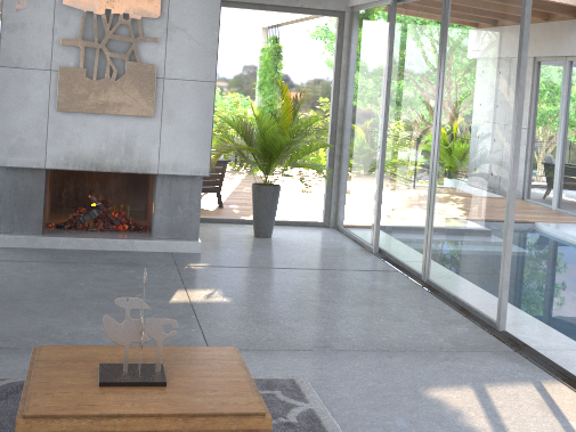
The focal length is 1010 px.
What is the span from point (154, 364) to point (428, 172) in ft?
16.4

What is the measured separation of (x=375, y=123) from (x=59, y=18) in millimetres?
3508

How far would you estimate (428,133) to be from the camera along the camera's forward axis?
948 centimetres

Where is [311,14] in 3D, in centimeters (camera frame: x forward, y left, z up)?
(1220, -29, 246)

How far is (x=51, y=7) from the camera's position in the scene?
379 inches

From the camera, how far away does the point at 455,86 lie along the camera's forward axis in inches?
346

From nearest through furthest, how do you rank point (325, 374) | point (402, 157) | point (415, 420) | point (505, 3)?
1. point (415, 420)
2. point (325, 374)
3. point (505, 3)
4. point (402, 157)

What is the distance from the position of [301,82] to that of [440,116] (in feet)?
11.5

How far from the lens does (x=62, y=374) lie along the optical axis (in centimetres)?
481

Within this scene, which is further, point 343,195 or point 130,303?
point 343,195

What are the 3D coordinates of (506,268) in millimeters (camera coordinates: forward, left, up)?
(7589, -1651, -395)

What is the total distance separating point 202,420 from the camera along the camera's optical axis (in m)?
4.36

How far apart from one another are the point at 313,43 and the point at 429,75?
3079 millimetres

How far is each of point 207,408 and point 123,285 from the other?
13.7 feet

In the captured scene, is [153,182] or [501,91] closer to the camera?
[501,91]

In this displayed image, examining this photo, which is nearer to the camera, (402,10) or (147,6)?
(147,6)

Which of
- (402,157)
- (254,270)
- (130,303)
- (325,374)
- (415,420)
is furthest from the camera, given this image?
(402,157)

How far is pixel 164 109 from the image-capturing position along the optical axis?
9.96 m

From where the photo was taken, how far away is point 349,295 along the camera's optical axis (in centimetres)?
864

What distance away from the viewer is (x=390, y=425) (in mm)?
5428

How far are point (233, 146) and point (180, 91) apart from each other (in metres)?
1.48

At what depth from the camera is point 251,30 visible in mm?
12138

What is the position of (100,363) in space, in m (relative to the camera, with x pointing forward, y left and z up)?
(5.03, 0.90, -0.70)
